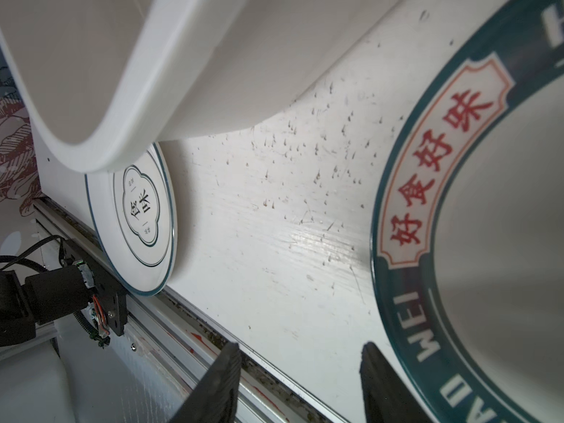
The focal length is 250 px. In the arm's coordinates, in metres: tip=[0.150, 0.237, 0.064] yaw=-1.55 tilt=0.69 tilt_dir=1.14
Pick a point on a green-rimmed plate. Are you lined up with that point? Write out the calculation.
Green-rimmed plate: at (520, 246)
Going straight down, the gripper lands at: (351, 299)
Error right in the image ≈ 0.065 m
Error up in the image ≈ 0.040 m
Image right, in the arm's axes = (cos(yaw), sin(yaw)) = (cos(-1.55), sin(-1.55)) = (0.021, -1.000)
Image up, in the arm's axes = (-sin(yaw), cos(yaw)) = (1.000, 0.021)
Move = error right × image right + error up × image up = 0.065 × (0.021, -1.000) + 0.040 × (1.000, 0.021) = (0.041, -0.064) m
Goal = tip + move = (0.150, 0.237) + (0.041, -0.064) = (0.191, 0.173) m
Distance to move = √(0.041² + (-0.064)²) = 0.076 m
Lined up (within 0.02 m)? 0.076 ≥ 0.02, so no
